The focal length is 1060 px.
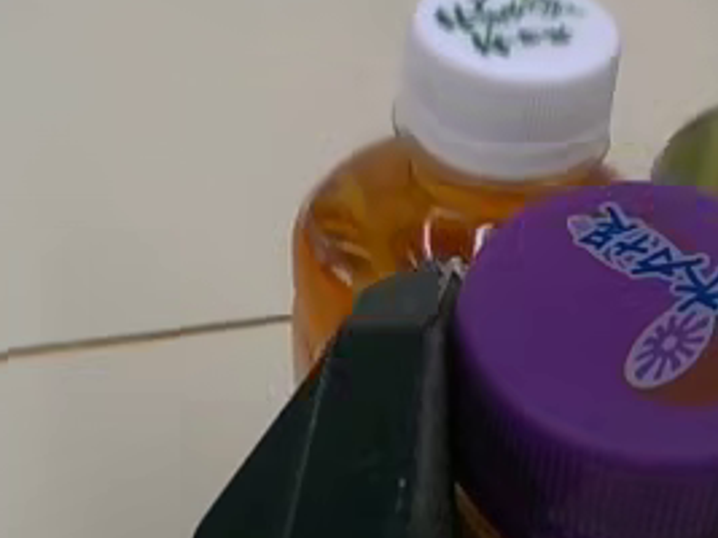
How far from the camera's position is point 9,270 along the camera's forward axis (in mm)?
324

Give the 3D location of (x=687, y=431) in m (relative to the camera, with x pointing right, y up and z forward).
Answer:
(0.024, -0.012, 0.074)

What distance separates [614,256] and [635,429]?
19 millimetres

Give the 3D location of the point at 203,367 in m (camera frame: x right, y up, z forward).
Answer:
(-0.041, -0.026, 0.299)

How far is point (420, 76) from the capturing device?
13.4 centimetres

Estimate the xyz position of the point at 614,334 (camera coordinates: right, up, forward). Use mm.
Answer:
(20, -5, 82)

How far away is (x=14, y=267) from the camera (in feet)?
1.065

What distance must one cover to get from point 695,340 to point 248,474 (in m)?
0.035

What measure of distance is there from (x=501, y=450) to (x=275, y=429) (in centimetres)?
1.7

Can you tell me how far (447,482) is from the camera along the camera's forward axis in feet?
0.264

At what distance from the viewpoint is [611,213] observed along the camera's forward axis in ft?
0.306

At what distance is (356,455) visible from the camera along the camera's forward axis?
0.227ft

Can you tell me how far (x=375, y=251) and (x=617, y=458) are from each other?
2.91 inches

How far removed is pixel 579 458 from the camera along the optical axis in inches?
2.95

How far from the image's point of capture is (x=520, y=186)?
0.442 ft

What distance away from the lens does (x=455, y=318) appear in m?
0.086
